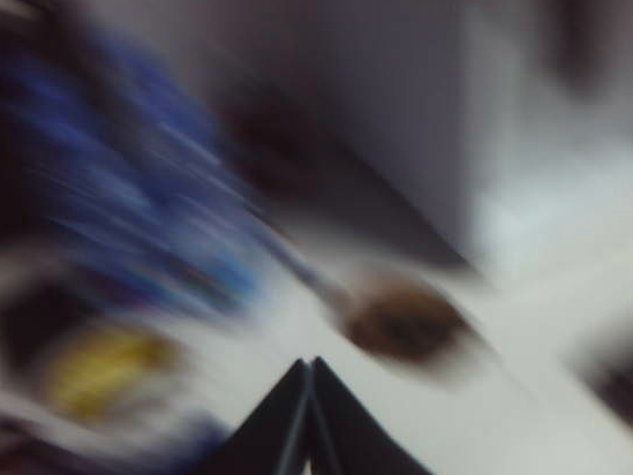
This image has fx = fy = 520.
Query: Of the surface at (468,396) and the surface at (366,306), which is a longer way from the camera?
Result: surface at (366,306)
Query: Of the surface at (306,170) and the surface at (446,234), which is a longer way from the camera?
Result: surface at (306,170)
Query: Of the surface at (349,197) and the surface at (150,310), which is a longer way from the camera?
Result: surface at (349,197)
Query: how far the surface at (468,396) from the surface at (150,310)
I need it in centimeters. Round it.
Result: 25
